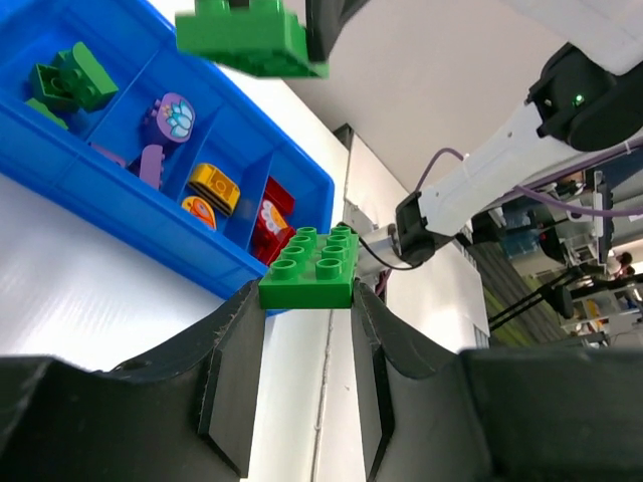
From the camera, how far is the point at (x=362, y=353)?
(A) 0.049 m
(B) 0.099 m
B
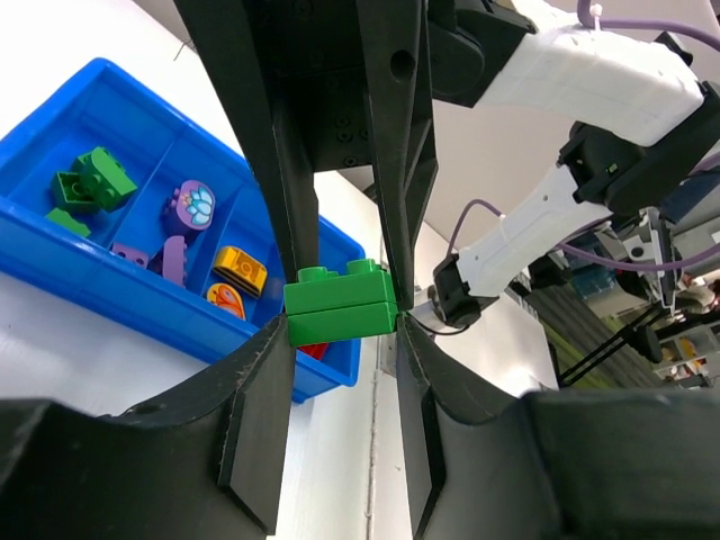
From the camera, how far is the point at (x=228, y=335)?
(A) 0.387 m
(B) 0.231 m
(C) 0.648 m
A
